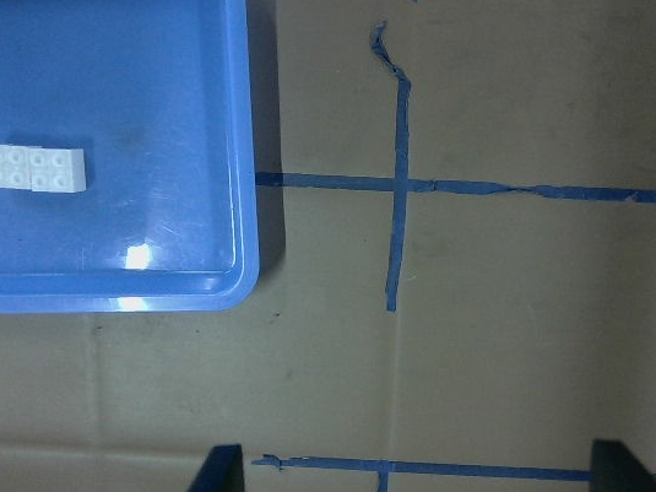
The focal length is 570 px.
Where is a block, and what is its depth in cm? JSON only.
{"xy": [7, 160], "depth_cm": 42.1}
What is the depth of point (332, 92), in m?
0.43
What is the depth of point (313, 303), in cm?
45.9
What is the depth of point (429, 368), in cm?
46.8
